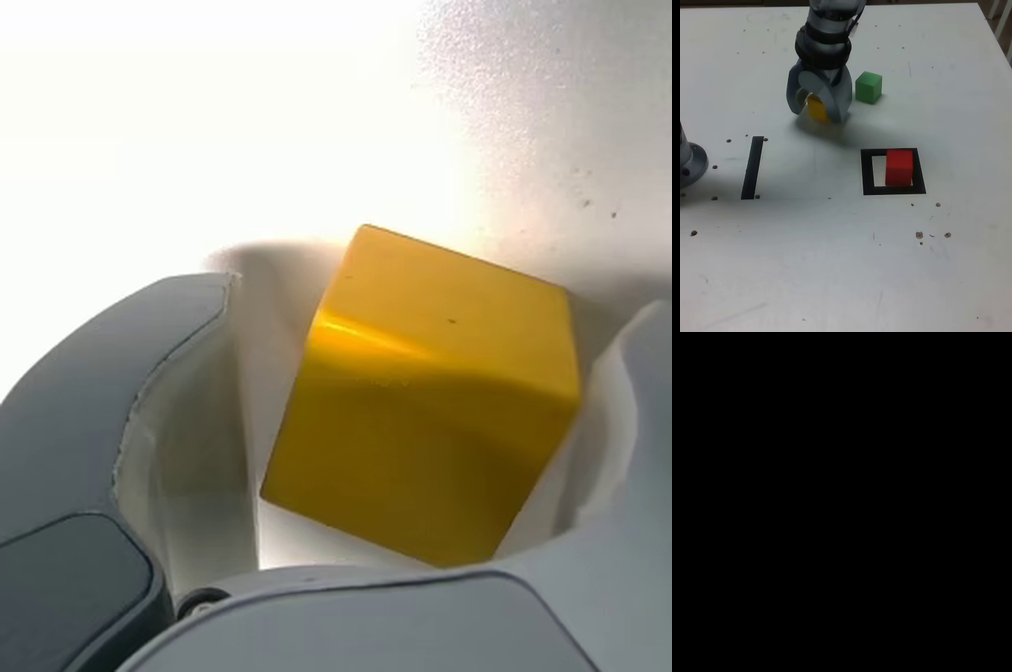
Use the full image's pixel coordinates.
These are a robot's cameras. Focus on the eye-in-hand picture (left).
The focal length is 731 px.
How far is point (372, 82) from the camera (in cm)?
12.8
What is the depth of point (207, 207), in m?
0.15
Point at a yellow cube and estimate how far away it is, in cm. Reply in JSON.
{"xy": [433, 394], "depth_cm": 10.7}
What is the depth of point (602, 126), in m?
0.12
